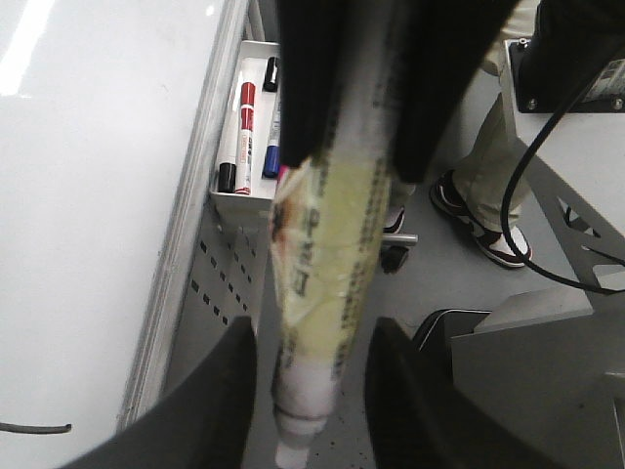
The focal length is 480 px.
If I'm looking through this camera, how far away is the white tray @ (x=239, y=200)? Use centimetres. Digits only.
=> 45.7
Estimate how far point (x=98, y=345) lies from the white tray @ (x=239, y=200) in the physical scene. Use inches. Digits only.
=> 9.4
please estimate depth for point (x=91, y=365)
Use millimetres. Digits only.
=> 229
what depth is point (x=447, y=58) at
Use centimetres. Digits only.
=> 7.5
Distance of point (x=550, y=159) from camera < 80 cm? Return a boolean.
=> true
